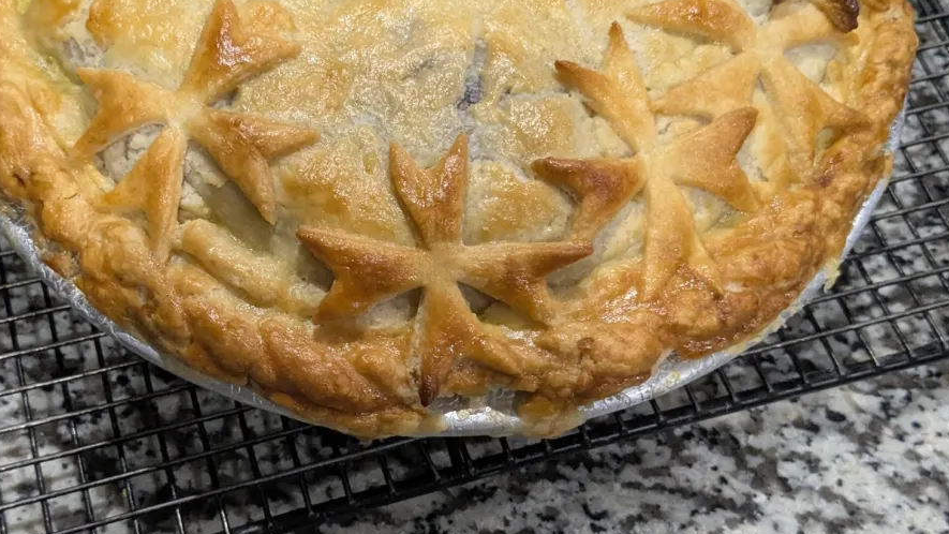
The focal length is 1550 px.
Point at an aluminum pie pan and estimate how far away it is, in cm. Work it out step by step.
Position in the image: (444, 413)
Edge pixels: (8, 241), (826, 288)
Span in the image = √((826 − 8)² + (288 − 241)²) = 819 px
Real span ≈ 20.0 cm
Depth = focal length × real span ÷ span in the image = 1550 × 20.0 ÷ 819 = 37.9 cm
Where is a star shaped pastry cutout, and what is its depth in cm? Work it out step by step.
Position in the image: (439, 269)
Edge pixels: (299, 230), (548, 320)
Span in the image = √((548 − 299)² + (320 − 230)²) = 265 px
Real span ≈ 6.2 cm
Depth = focal length × real span ÷ span in the image = 1550 × 6.2 ÷ 265 = 36.3 cm
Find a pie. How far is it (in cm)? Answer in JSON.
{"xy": [427, 30], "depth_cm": 38.3}
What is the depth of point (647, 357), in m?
0.369
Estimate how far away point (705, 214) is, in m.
0.389
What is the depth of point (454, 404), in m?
0.371
